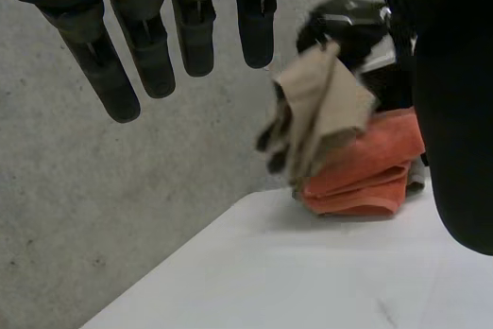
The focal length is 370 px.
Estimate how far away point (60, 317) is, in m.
0.611
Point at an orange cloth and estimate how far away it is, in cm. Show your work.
Pixel: (363, 178)
Edges: (349, 145), (403, 200)
Size in the image = √((403 - 349)² + (200 - 145)²) = 77 px
True size ≈ 12.2 cm
Depth = focal length · true size / size in the image = 370 · 12.2 / 77 = 58.6 cm
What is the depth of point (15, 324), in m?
0.561
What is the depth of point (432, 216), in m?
0.536
